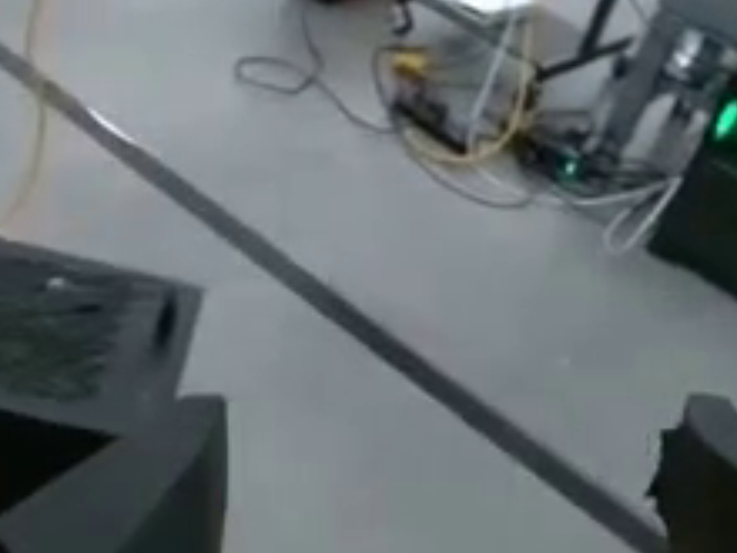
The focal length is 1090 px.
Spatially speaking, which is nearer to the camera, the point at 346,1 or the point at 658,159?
the point at 658,159

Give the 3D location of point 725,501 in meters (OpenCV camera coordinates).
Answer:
(0.029, 0.018, 0.089)

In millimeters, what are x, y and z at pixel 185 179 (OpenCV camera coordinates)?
(-406, -216, 2411)

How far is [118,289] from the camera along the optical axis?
1090 mm

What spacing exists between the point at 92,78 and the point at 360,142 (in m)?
0.68

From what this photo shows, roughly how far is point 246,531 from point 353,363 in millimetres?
472

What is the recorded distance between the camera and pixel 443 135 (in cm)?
290.1

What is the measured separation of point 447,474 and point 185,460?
1.83 metres

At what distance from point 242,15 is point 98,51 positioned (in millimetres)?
564

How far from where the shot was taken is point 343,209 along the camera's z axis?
248.7 cm

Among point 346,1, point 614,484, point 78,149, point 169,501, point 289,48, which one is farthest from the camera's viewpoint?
point 346,1

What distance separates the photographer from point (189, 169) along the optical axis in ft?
8.06

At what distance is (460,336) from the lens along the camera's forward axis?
2223 millimetres

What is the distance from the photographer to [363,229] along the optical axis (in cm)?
244.3

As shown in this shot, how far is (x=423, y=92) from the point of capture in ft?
10.07

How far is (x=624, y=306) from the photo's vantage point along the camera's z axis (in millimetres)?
2468

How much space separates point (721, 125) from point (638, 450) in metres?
0.88

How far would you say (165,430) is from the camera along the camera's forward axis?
97mm

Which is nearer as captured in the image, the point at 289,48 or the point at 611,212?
the point at 611,212

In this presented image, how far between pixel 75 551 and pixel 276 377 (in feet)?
6.28

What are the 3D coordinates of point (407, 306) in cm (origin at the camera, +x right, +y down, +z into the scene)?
(7.8, 6.1, 226.0)

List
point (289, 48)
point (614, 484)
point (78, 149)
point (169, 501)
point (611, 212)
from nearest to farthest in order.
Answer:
point (169, 501) → point (614, 484) → point (78, 149) → point (611, 212) → point (289, 48)

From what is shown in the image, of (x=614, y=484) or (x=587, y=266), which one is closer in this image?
(x=614, y=484)
